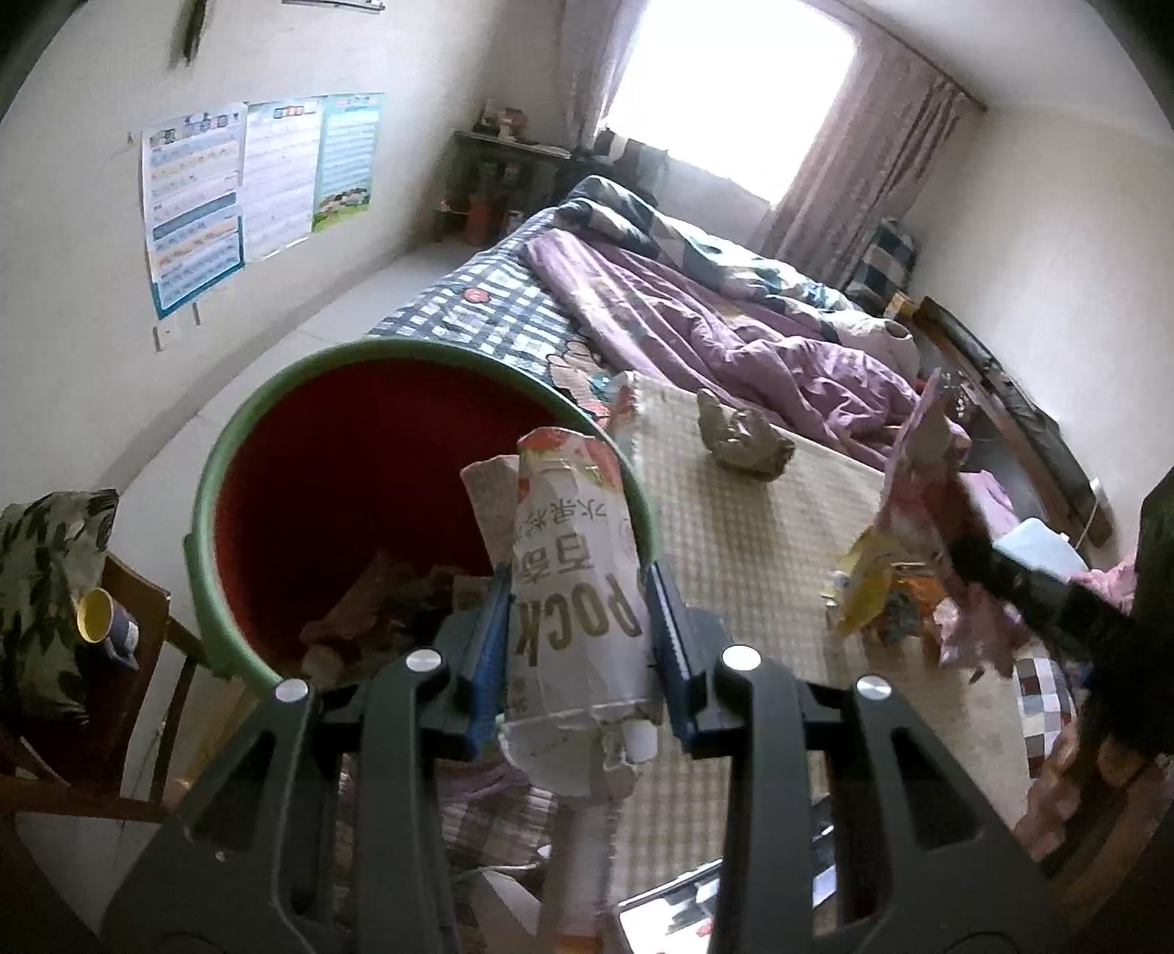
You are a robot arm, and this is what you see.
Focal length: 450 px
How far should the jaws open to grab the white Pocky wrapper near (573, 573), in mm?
Looks like 32 millimetres.

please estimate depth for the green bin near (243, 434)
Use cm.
18 centimetres from the camera.

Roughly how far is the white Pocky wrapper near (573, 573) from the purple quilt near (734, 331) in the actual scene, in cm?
Around 145 centimetres.

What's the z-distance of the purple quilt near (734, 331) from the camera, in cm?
About 138 centimetres.

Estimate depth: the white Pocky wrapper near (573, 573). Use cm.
Maybe 10 centimetres.

